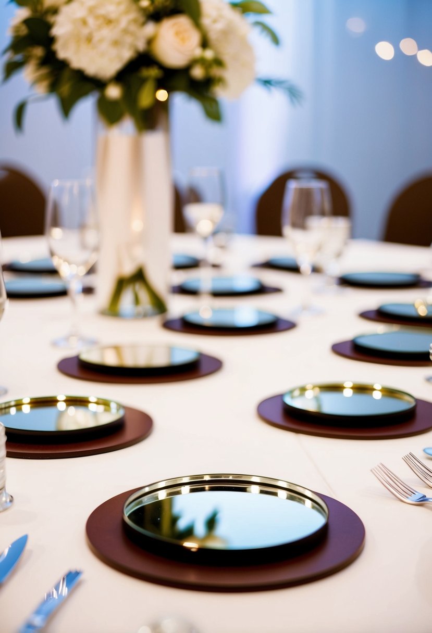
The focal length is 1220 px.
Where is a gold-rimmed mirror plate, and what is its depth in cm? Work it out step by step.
Location: (223, 516)
Opposite edges: (123, 518), (326, 516)
Size in the image = √((326 − 123)² + (518 − 516)²) = 203 px
Real size ≈ 21.8 cm
Depth = focal length × real size / size in the image = 1220 × 21.8 / 203 = 131.0 cm
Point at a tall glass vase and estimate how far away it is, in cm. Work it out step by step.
Location: (134, 218)
Opposite edges: (131, 122), (132, 317)
Size in the image = √((132 − 131)² + (317 − 122)²) = 195 px
Real size ≈ 34.3 cm
Depth = focal length × real size / size in the image = 1220 × 34.3 / 195 = 214.6 cm
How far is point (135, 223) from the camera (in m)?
2.14
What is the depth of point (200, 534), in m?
1.28
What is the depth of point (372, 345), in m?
1.88
